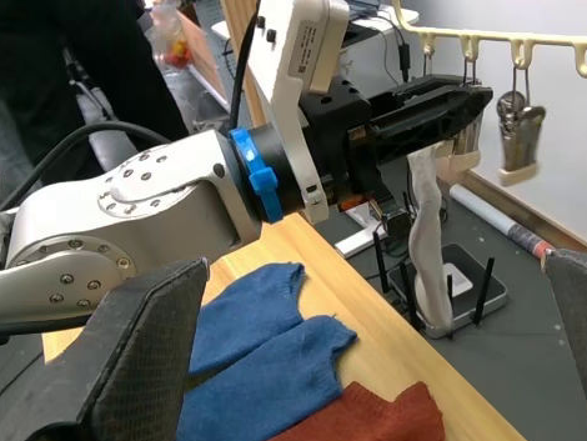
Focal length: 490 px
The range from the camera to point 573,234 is 45.9 in.
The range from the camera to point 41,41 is 37.2 in.
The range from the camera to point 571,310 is 3.6 in.
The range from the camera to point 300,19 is 7.5 in.
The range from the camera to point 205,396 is 15.6 in.
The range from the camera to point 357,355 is 16.0 in.
